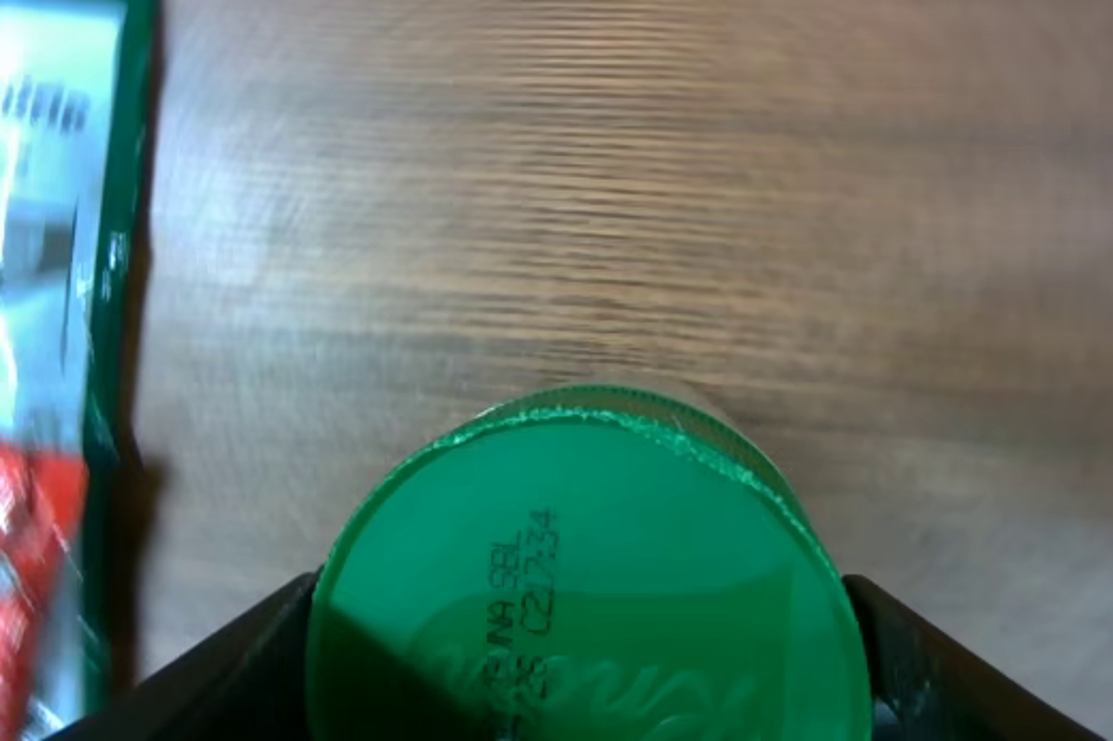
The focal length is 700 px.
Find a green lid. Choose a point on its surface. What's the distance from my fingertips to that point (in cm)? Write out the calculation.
Where the fingertips would meet: pixel (581, 609), depth ≈ 9.5 cm
Green lid: pixel (582, 592), depth ≈ 7.5 cm
Ahead = object depth - fingertip depth = 7.5 - 9.5 = -2.0 cm
Right of the fingertips ≈ 0.0 cm
Down from the fingertips ≈ -0.9 cm
Total distance = √(ahead² + right² + down²) = √((-2.0)² + 0.0² + (-0.9)²) = 2.2 cm
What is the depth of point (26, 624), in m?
0.15
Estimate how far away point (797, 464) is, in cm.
16.1
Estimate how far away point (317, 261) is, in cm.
16.7
